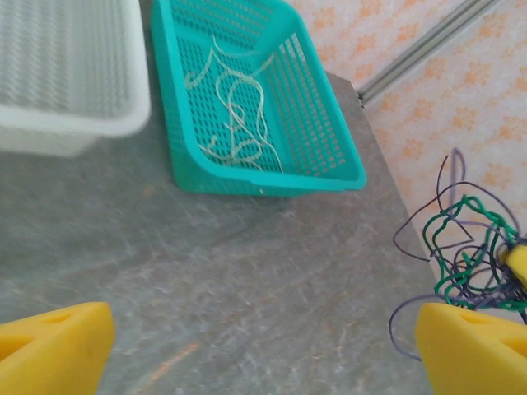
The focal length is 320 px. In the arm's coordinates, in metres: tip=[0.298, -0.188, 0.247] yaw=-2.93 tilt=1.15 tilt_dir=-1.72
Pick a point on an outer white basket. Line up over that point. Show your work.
Outer white basket: at (74, 72)
Spot straight below the gripper: (85, 374)
Error right in the picture ≈ -0.093 m
Error up in the picture ≈ 0.288 m
Picture right, in the arm's axes = (cos(yaw), sin(yaw)) = (cos(-2.93), sin(-2.93)) = (-0.978, -0.210)
Picture up, in the arm's axes = (-sin(yaw), cos(yaw)) = (0.210, -0.978)
Move = error right × picture right + error up × picture up = -0.093 × (-0.978, -0.210) + 0.288 × (0.210, -0.978) = (0.151, -0.262) m
Target = tip + move = (0.298, -0.188) + (0.151, -0.262) = (0.449, -0.450) m
Distance to move = √(0.151² + (-0.262)²) = 0.302 m
Lined up before the move (within 0.02 m)? 0.302 ≥ 0.02, so no
